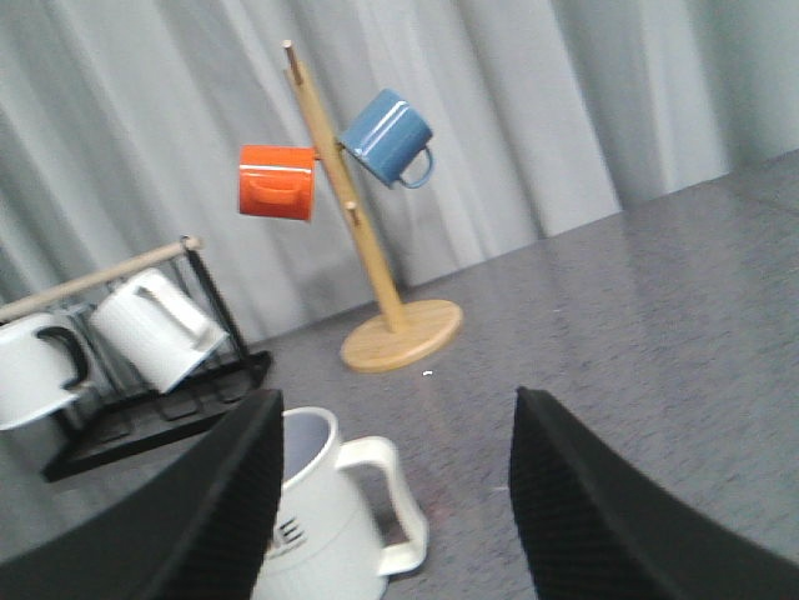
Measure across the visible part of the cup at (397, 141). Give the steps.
Physical size ~ 7.0 cm
Endpoints: (370, 172), (421, 116)
Apparent size = sqrt((421 - 370)**2 + (172 - 116)**2) = 76 px
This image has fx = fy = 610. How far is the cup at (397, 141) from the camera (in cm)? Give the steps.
Distance = focal length * physical size / apparent size = 610 * 7.0 / 76 = 56.2 cm
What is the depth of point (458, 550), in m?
0.350
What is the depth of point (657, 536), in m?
0.069
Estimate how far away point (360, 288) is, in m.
0.805
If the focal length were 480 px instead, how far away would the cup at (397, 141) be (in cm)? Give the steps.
Distance = focal length * physical size / apparent size = 480 * 7.0 / 76 = 44.2 cm
